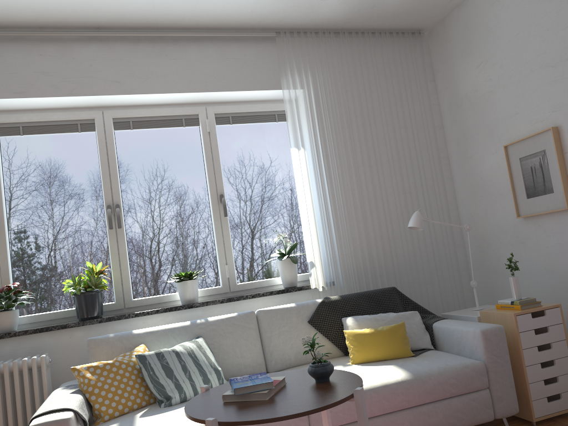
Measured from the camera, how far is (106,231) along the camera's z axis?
3.55 metres

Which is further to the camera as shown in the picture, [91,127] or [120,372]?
[91,127]

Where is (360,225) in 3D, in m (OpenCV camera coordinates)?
(0.59, 0.03, 3.78)

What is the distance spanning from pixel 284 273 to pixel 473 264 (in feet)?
5.17

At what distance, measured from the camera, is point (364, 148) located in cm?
386

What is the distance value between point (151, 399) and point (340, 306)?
1.35m

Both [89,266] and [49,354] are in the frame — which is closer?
[49,354]

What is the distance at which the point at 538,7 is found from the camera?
3.13 metres

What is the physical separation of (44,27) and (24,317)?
1.95m

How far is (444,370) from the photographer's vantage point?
2634 mm

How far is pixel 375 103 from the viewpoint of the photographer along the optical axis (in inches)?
155

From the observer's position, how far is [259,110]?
396 centimetres

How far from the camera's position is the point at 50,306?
11.1 ft

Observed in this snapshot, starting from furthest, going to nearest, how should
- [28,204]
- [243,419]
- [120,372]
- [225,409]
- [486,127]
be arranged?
1. [486,127]
2. [28,204]
3. [120,372]
4. [225,409]
5. [243,419]

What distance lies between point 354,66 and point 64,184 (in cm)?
238

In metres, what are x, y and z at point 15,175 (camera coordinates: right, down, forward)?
(-1.87, -0.32, 3.42)

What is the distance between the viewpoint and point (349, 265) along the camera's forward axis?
368 centimetres

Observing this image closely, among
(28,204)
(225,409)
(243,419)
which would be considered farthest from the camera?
(28,204)

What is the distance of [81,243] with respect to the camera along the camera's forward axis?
3490mm

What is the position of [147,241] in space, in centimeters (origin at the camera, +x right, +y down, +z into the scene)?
(-100, 15, 362)

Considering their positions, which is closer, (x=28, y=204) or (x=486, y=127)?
(x=28, y=204)

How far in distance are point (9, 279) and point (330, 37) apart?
2.94 metres

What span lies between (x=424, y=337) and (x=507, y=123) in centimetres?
164
